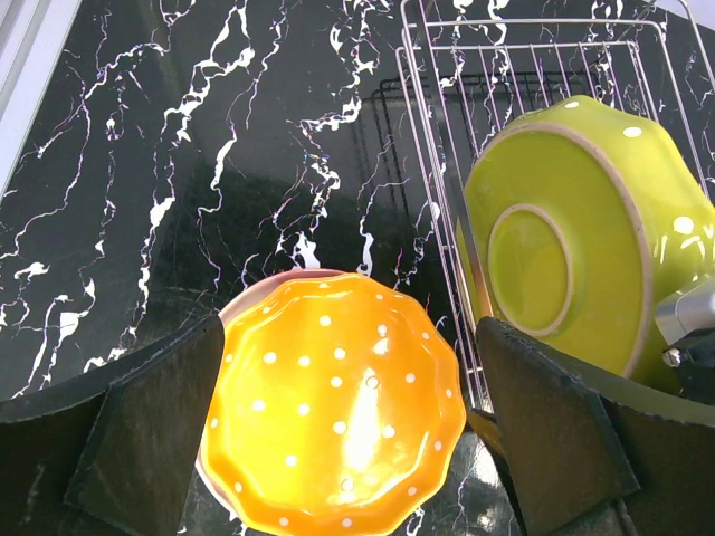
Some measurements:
Operator: If I wanted my jaws lined up with the rack at pixel (473, 73), how far would I slide sideways? (Unit: centimetres) A rough figure will do. Don't use digits.
Robot: right: twelve centimetres
Operator: How far are the fingers' ends from the orange plate at pixel (336, 418)? (Unit: centimetres) A rough figure will do. Don't use digits.
Robot: twenty centimetres
Operator: How far in front of the end effector tip, along its axis, is the rack at pixel (473, 73)? (Unit: centimetres) A rough figure will do. Don't use digits.
Robot: thirty-six centimetres
